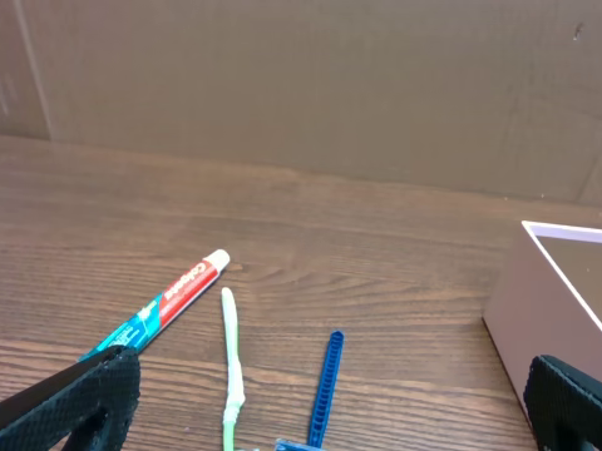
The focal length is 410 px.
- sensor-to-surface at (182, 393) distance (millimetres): 279
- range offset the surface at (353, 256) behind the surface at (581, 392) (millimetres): 363
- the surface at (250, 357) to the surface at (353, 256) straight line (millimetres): 170
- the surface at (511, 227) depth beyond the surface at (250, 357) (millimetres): 208
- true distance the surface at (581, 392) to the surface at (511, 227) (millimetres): 500
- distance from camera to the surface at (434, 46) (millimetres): 512
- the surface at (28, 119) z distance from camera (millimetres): 636
